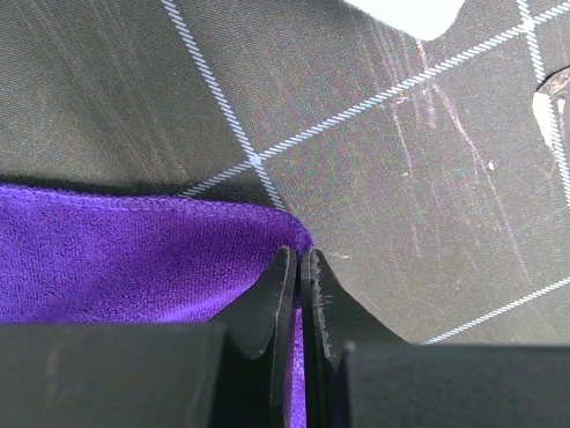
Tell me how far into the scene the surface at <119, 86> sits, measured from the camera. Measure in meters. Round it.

0.15 m

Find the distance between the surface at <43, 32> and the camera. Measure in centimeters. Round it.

14 cm

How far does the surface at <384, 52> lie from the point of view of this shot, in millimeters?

149 mm

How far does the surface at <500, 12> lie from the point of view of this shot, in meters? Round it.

0.15 m

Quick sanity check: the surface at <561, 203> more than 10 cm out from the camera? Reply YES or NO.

YES

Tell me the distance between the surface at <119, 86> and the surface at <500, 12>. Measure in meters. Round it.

0.13 m

